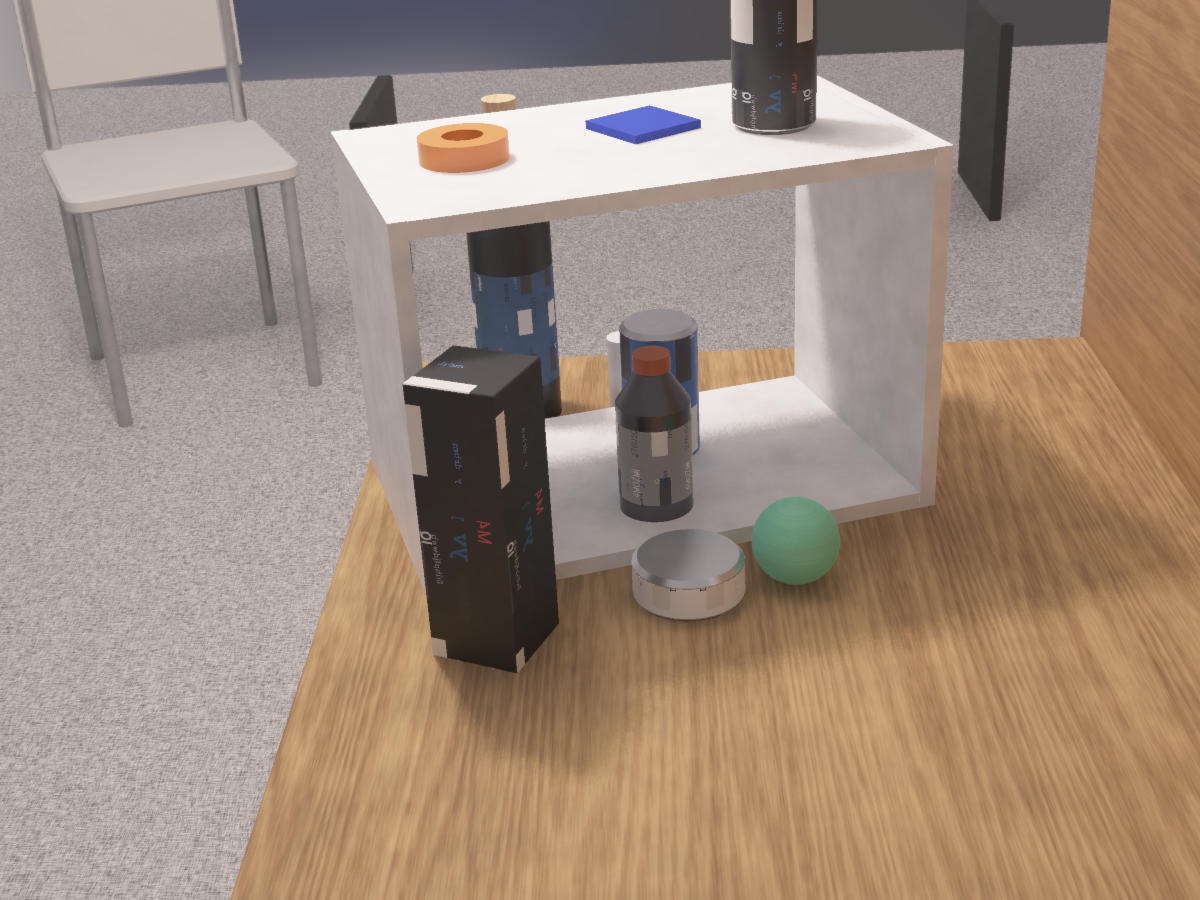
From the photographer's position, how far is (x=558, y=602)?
3.946 feet

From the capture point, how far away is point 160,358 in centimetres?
339.4

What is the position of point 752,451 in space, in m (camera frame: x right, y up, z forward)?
(0.133, -0.001, 1.383)

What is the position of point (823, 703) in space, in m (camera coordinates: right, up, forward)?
(0.151, -0.171, 1.071)

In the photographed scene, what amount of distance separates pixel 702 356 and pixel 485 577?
1.900 ft

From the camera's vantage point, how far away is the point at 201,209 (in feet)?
14.237

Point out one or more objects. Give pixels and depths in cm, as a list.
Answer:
- ball (795, 540): 116.9 cm
- bottle (654, 440): 124.6 cm

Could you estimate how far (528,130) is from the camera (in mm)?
1272

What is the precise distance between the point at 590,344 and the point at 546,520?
2239 mm

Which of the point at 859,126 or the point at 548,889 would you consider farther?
the point at 859,126

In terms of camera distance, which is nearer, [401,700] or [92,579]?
[401,700]

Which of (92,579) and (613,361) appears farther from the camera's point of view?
(92,579)

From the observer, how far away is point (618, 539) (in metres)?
1.256

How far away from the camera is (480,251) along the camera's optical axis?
55.52 inches

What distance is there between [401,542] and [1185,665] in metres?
0.606

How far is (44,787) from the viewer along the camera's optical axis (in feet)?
6.844

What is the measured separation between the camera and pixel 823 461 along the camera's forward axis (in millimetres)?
1360

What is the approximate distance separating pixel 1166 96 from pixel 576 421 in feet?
1.897
